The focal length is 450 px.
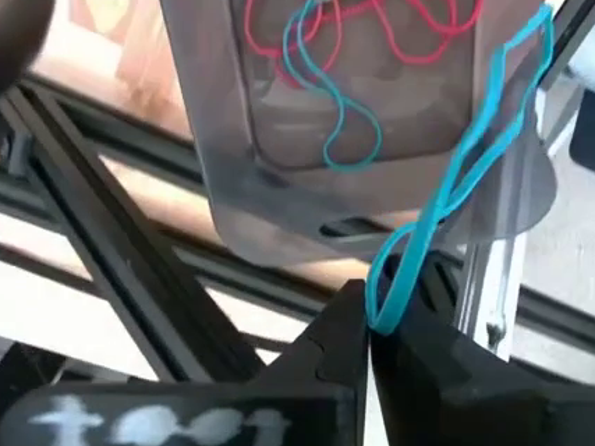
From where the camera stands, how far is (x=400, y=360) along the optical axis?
3.00 inches

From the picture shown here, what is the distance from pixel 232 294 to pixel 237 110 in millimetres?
109

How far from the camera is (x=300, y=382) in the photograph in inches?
2.39

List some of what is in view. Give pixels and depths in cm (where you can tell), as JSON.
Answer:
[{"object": "blue band", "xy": [481, 147]}, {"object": "bin", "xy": [298, 147], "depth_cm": 25.1}]

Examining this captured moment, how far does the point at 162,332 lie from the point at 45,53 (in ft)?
0.56

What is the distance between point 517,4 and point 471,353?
212 millimetres

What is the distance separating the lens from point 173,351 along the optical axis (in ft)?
0.45

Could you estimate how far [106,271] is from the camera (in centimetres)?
15.7

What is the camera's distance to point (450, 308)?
0.20 meters

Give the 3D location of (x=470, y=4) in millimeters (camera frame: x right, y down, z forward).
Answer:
(85, -107, 215)

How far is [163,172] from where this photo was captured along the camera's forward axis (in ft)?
0.78

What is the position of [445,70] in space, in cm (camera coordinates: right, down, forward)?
(7.7, -8.0, 23.0)

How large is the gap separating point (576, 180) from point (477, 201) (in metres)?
1.15

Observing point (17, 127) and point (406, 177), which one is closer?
point (17, 127)

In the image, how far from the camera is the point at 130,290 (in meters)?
0.15

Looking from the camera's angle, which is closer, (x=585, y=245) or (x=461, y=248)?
(x=461, y=248)

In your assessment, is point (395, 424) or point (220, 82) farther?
point (220, 82)

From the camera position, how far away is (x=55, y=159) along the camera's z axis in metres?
0.18
